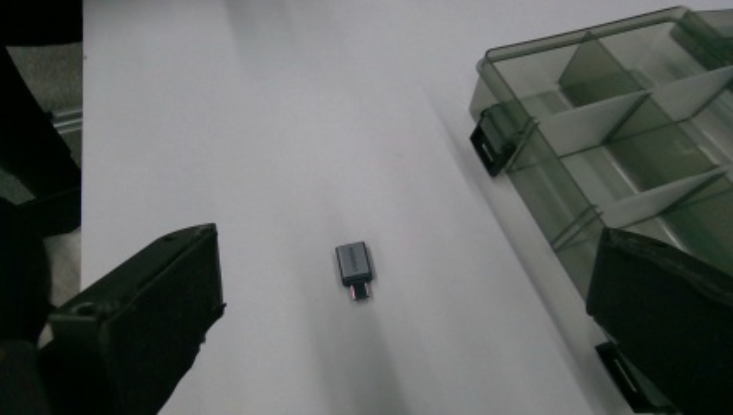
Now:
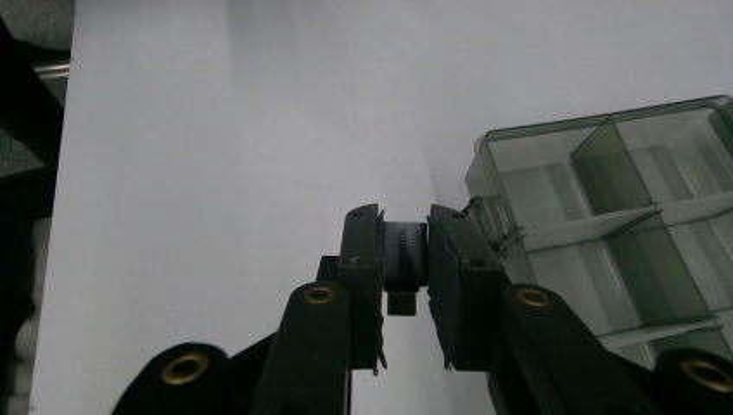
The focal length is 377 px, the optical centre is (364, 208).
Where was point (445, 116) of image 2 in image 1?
[440, 67]
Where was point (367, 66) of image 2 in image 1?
[363, 36]
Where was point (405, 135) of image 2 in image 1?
[408, 85]
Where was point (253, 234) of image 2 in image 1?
[280, 180]
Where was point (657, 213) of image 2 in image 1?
[648, 96]
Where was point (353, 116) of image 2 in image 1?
[357, 76]
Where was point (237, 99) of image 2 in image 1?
[247, 74]
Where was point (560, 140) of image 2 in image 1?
[550, 62]
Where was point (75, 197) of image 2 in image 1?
[101, 172]
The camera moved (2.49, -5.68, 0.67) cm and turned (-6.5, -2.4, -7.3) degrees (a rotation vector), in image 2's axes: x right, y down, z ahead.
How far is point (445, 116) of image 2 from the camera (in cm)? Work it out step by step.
Same point in image 1: (440, 67)
Lens distortion: small
Without the rotation = (440, 67) rotated by (6.5, 2.4, 7.3) degrees = (482, 27)
Disparity in y = 27 − 116 = -89 px
Pixels from centre = 27 − 208 = -181 px
Depth = (focal length × move down − pixels from centre × move ahead) / disparity = (377 × (-5.68) − (-181) × 0.67) / (-89) = (-2141.36 − (-121.27)) / (-89) = -2020.09 / (-89) = 22.7 cm
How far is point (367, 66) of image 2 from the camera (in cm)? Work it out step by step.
Same point in image 1: (363, 36)
Lens distortion: small
Without the rotation = (363, 36) rotated by (6.5, 2.4, 7.3) degrees = (405, -17)
Disparity in y = -17 − 66 = -83 px
Pixels from centre = -17 − 208 = -225 px
Depth = (focal length × move down − pixels from centre × move ahead) / disparity = (377 × (-5.68) − (-225) × 0.67) / (-83) = (-2141.36 − (-150.75)) / (-83) = -1990.61 / (-83) = 24.0 cm
